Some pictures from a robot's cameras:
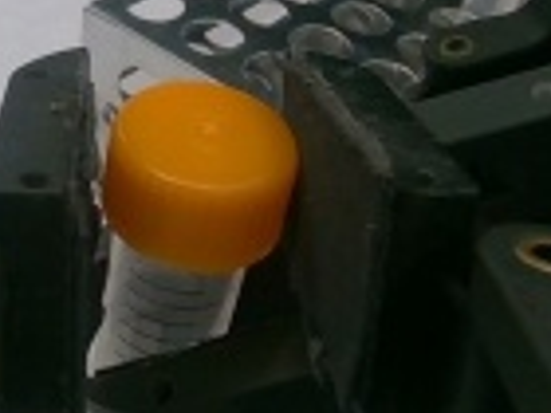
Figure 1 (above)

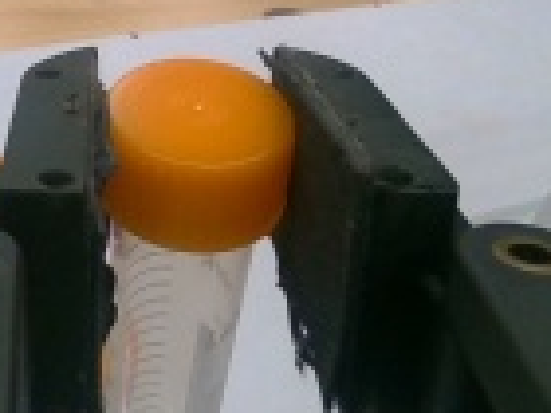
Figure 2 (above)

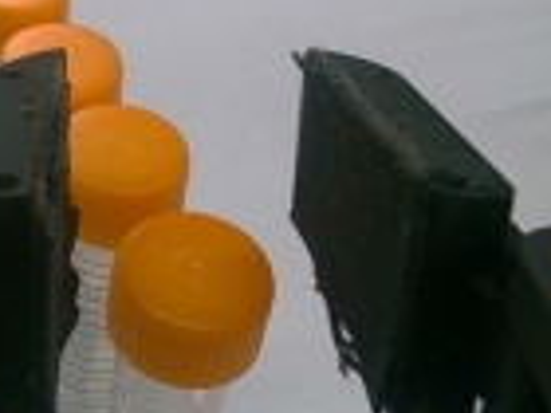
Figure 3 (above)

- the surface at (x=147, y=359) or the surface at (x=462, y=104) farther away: surface at (x=462, y=104)
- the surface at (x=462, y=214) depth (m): 0.08
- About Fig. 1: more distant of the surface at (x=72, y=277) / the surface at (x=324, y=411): surface at (x=324, y=411)
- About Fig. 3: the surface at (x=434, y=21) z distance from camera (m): 0.40
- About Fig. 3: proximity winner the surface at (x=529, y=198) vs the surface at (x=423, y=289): surface at (x=423, y=289)
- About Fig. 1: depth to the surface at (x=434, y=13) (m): 0.29
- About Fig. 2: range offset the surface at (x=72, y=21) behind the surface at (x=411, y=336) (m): 0.44
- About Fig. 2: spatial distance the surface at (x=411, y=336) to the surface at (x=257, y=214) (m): 0.02
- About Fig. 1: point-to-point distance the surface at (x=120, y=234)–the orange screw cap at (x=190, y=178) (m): 0.01
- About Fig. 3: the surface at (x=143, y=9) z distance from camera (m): 0.36
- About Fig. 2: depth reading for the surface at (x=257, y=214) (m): 0.10
